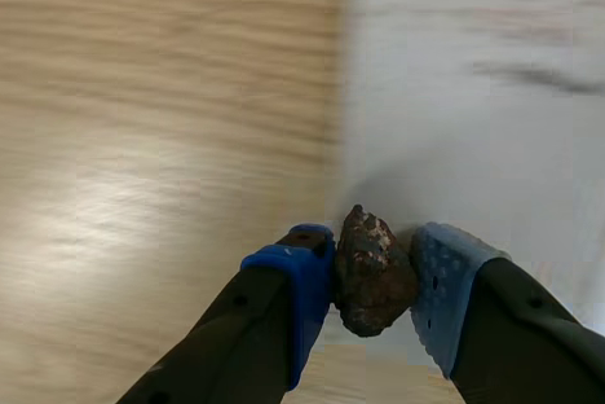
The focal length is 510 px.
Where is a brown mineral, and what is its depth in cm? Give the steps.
Pixel: (370, 272)
Endpoints: (335, 270), (413, 272)
Size in the image = √((413 − 335)² + (272 − 270)²) = 78 px
True size ≈ 2.0 cm
Depth = focal length × true size ÷ size in the image = 510 × 2.0 ÷ 78 = 13.1 cm
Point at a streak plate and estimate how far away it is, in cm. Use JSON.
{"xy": [480, 150], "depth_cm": 10.5}
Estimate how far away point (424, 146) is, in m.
0.11
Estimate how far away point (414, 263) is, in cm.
13.4
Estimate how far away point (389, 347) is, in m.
0.14
